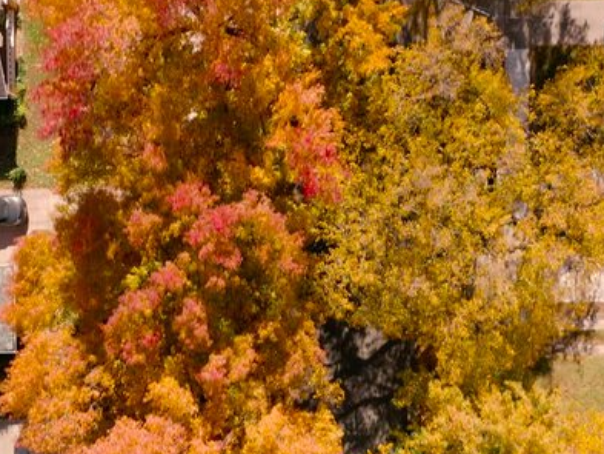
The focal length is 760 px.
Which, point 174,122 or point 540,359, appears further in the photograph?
point 540,359

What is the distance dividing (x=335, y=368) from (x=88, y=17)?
1897cm

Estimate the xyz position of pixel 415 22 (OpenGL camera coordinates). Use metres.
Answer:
(5.30, 9.52, -35.20)

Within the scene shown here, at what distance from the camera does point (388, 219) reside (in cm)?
2855

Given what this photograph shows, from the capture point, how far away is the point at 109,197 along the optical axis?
27754 mm

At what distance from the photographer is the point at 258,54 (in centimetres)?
2688

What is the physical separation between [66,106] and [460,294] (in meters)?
15.7

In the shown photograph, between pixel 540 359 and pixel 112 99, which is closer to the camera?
pixel 112 99

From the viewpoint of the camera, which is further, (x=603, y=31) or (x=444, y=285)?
(x=603, y=31)

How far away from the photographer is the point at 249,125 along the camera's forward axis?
89.3 feet

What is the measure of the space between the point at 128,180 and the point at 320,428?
37.8 feet

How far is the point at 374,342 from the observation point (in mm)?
35433

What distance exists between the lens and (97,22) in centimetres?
2572

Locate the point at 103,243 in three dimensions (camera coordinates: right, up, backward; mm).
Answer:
(-7191, -617, -27975)

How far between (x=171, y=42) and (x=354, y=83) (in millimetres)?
8058

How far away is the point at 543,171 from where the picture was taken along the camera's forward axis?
2980 cm

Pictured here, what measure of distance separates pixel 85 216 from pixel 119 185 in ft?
6.33

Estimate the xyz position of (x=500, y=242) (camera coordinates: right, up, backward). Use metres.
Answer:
(7.49, -0.58, -28.35)

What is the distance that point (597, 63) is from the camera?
3203cm

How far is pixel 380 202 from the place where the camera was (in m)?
28.7

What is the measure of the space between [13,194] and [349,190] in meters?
17.4
